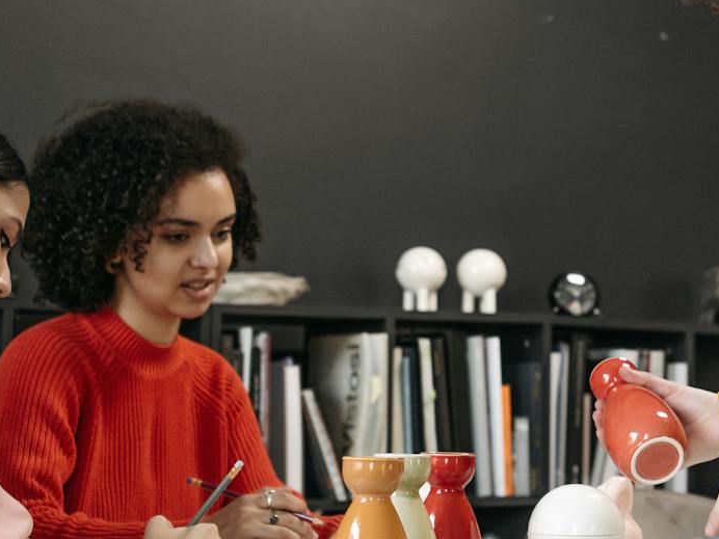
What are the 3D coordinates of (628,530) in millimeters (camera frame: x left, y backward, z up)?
(-342, -2278, -333)

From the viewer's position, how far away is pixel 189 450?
9.84ft

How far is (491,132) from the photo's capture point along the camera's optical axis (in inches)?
170

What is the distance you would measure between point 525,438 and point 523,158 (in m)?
0.79

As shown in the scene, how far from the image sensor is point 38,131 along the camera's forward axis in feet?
12.5

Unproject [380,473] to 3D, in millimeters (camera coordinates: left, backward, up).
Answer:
(-21, -1688, -190)

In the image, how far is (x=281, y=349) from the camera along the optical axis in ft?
13.0

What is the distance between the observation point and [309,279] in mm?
4081

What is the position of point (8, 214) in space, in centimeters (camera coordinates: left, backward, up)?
(40, -210, 6)

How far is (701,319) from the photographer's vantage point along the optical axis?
4420mm

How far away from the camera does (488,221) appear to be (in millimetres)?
4297

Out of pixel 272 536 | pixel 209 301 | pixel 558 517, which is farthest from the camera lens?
pixel 209 301

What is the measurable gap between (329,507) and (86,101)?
1004 mm

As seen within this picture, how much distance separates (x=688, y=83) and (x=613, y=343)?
2.80ft

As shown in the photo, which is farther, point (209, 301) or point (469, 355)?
point (469, 355)

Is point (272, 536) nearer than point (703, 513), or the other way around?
point (272, 536)

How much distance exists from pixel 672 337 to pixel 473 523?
2233 mm

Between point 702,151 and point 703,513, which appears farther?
point 702,151

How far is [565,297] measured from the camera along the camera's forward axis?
13.3 ft

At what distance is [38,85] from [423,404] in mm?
1047

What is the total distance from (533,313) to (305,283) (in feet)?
1.85

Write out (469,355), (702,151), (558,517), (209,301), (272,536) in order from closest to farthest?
(558,517) → (272,536) → (209,301) → (469,355) → (702,151)

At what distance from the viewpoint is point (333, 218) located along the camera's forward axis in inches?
162
